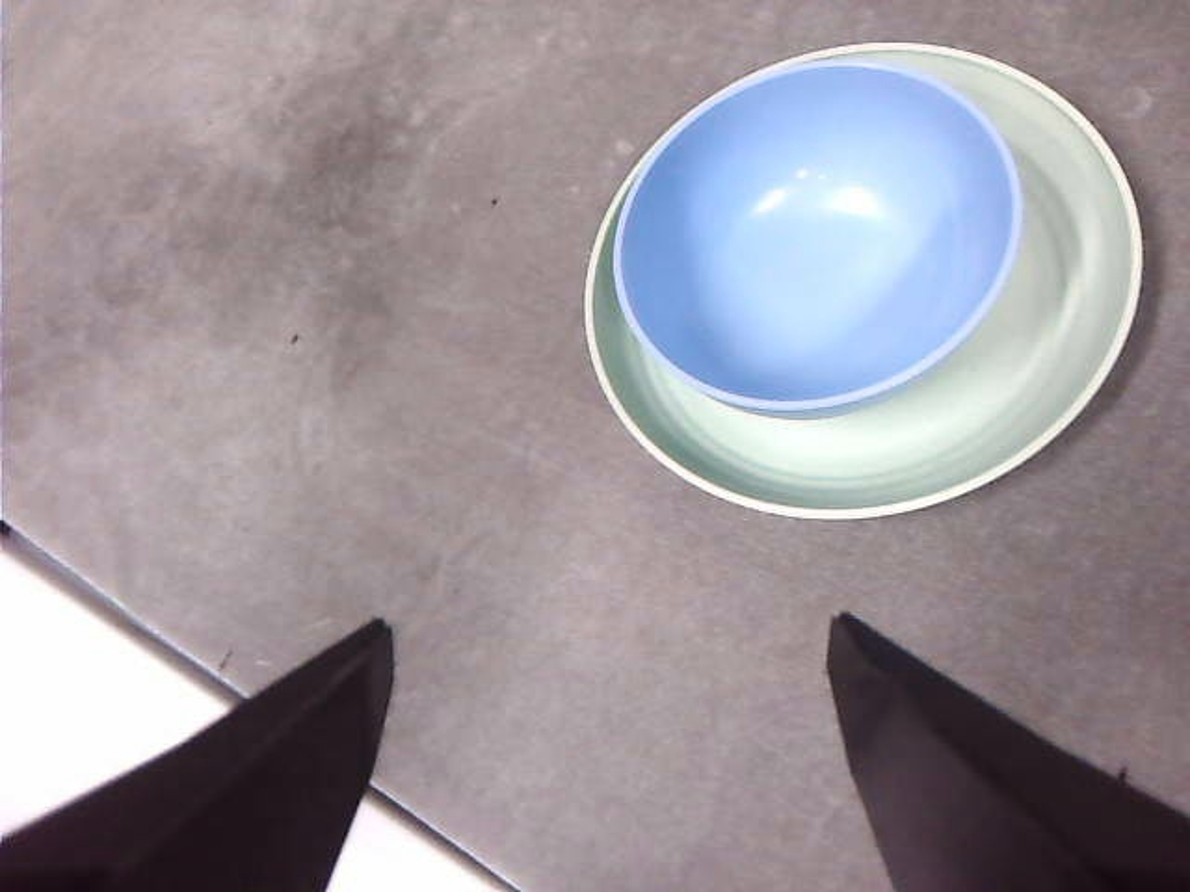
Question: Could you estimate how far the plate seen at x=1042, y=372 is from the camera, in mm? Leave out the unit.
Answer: 298

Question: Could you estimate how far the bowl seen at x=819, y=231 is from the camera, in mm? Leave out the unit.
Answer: 355

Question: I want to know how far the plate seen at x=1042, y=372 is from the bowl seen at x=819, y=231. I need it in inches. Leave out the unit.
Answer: 4.2

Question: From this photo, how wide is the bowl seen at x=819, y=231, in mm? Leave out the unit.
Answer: 139

